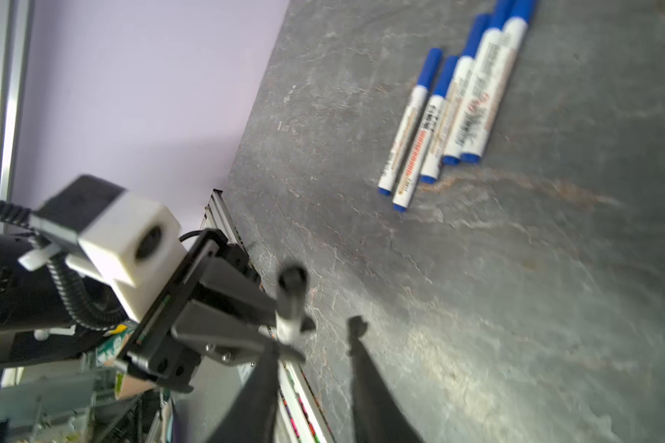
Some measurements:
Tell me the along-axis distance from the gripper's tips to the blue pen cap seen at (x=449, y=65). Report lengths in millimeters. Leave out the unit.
193
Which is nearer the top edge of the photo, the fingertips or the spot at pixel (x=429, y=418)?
the fingertips
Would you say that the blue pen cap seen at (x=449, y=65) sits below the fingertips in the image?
no
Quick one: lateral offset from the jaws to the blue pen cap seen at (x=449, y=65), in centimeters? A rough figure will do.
right 12
